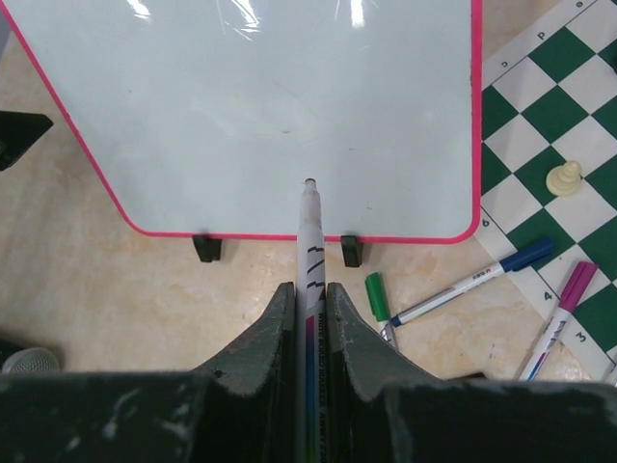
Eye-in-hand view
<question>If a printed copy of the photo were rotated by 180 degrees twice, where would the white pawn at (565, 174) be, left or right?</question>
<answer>right</answer>
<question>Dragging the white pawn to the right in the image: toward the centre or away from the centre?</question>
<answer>away from the centre</answer>
